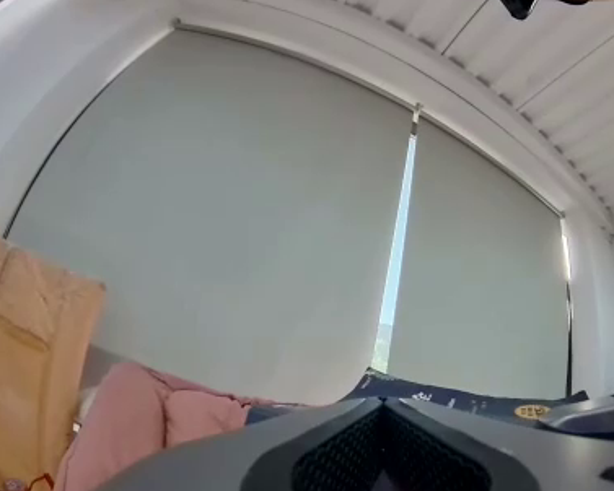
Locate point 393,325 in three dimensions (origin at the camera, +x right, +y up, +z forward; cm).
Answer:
(32.7, -31.4, 87.6)

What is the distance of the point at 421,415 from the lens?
73 mm

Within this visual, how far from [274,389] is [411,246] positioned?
0.801m

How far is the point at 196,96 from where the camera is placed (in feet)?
3.686

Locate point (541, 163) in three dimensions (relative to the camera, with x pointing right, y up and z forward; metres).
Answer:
(1.734, 0.730, 1.322)

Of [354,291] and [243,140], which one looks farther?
[243,140]

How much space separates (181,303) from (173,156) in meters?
0.586

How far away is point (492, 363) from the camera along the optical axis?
88.1 cm

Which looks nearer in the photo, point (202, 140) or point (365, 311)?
point (365, 311)

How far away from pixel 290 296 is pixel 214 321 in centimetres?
26.7

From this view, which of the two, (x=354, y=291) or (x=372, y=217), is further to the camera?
(x=372, y=217)

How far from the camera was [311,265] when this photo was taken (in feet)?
3.011

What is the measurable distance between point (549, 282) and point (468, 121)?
130.1 centimetres

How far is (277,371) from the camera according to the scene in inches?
30.08

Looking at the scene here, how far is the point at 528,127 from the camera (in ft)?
4.198

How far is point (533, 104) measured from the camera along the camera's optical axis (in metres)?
1.195

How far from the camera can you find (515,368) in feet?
2.925

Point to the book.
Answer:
(468, 397)
